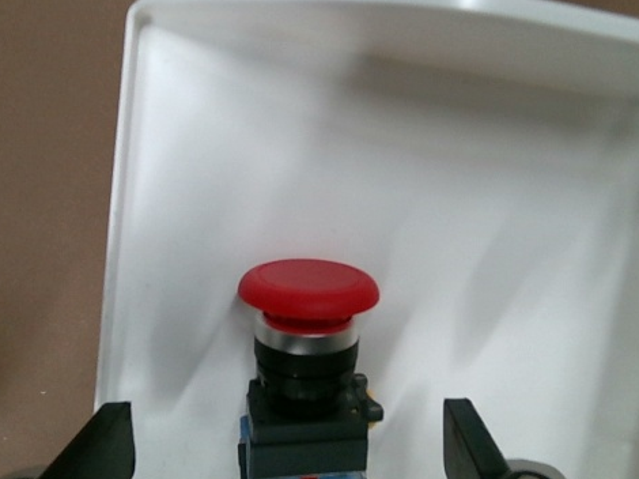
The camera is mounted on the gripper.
Quick check: is the open drawer at pixel (157, 187) within 2 inches of the fingertips on the gripper, as the crow flies? Return a boolean.
Answer: False
As the camera sees it, how much left or right, up or down, and forward or back does the red button at pixel (307, 398) need to travel to get to the open drawer at pixel (157, 187)? [inches]
Answer: 1.7 inches to the left, 2.4 inches up, 0.1 inches forward
